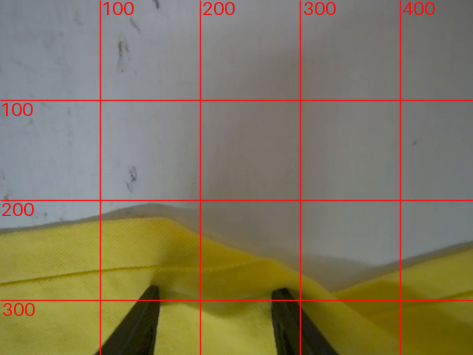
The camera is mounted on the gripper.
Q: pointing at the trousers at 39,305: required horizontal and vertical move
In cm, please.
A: 8.1 centimetres to the left / 0.5 centimetres down
